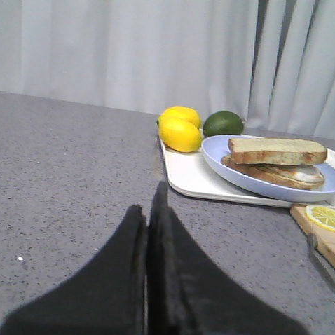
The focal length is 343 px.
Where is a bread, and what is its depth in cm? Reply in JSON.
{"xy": [278, 150], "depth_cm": 50.5}
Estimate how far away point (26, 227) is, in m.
0.367
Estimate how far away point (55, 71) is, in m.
0.755
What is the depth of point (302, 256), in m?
0.399
